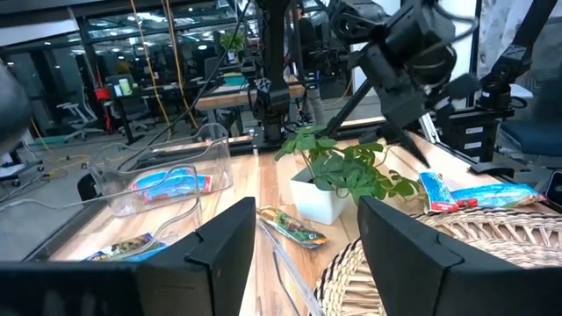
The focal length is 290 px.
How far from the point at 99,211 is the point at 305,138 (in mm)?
439

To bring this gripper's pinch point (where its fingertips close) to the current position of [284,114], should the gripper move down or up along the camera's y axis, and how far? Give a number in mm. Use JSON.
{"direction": "up", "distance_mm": 139}

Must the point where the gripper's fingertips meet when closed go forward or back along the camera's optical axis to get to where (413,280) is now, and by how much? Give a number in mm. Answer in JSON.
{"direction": "back", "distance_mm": 41}

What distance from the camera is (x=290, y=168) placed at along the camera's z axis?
25.07 inches

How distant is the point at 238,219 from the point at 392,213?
0.047 m

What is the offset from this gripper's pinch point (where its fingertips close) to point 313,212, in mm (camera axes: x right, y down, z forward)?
(35, 59, 314)

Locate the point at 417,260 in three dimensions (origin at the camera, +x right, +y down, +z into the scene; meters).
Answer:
(0.032, 0.024, 0.067)

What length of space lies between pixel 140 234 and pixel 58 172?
12.600 ft

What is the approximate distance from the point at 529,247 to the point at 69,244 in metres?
0.635

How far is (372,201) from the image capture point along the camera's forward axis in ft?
0.325

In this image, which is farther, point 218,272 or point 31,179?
point 31,179

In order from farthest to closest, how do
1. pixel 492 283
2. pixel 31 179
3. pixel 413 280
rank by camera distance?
pixel 31 179 > pixel 413 280 > pixel 492 283

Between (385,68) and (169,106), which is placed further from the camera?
(169,106)

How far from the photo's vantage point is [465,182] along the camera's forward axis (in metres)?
0.485

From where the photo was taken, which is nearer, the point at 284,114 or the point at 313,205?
the point at 313,205

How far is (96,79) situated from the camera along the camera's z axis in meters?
3.867

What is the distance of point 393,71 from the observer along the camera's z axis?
0.384 meters

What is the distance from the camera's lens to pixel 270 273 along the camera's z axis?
34.1 cm

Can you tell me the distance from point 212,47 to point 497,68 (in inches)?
139.14

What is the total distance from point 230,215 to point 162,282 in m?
0.045

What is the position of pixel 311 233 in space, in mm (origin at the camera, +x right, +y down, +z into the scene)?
(39, 100, 393)

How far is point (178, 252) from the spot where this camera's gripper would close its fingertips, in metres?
0.057

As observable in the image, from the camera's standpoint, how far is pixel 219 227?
7.7 centimetres

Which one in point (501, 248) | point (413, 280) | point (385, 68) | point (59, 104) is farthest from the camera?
point (59, 104)

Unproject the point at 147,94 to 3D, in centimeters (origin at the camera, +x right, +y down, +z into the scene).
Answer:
(-184.3, -89.9, 385.0)

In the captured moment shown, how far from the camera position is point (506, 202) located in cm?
38.7

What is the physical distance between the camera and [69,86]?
399.5cm
